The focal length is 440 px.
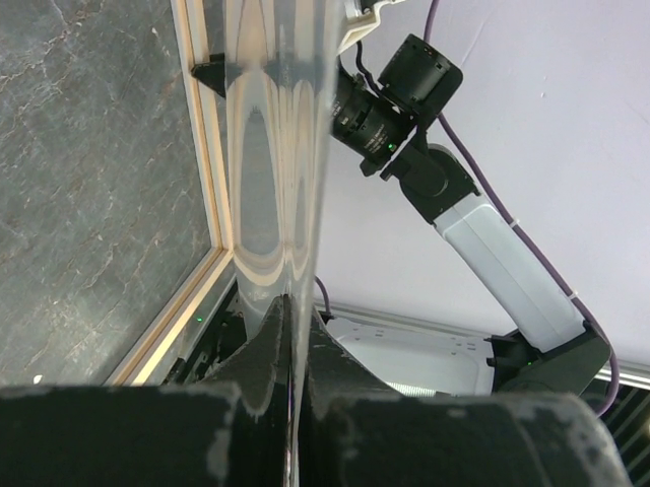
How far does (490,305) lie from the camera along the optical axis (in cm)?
84.7

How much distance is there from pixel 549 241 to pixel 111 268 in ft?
2.105

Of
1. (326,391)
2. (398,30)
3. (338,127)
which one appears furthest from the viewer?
(398,30)

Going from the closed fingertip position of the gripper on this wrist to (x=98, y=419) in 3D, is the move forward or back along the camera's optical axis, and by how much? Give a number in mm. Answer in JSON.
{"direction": "back", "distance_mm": 118}

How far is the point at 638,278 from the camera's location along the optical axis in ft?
2.355

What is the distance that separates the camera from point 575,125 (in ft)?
1.984

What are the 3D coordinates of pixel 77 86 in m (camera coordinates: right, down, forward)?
(-0.171, -0.108, 0.291)

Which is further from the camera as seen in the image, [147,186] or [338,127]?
[338,127]

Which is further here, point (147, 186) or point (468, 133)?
point (468, 133)

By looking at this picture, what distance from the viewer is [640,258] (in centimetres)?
69.7

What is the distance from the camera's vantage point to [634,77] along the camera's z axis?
21.99 inches

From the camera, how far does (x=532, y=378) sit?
0.452m

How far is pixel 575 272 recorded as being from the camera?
73.7cm

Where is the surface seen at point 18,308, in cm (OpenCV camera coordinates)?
(-20.0, 4.3, 27.3)

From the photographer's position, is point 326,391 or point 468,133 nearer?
point 326,391

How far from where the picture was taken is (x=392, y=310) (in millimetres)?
910

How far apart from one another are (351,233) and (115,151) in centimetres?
53.4

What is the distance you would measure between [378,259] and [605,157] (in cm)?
38.9

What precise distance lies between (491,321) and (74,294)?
757 millimetres

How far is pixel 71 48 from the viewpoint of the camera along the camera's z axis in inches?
11.07

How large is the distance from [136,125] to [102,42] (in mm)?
70

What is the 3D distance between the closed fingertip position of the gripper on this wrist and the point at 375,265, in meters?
0.713

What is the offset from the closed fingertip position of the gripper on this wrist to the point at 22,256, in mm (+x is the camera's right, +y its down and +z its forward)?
(-184, -11, 121)

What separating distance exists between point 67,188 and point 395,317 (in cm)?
72.5

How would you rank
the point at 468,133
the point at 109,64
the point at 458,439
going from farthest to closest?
the point at 468,133
the point at 109,64
the point at 458,439

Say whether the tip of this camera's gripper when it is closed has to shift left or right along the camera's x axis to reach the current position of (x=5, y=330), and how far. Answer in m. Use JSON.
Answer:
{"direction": "left", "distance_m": 0.192}

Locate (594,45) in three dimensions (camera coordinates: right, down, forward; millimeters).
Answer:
(323, -239, 547)
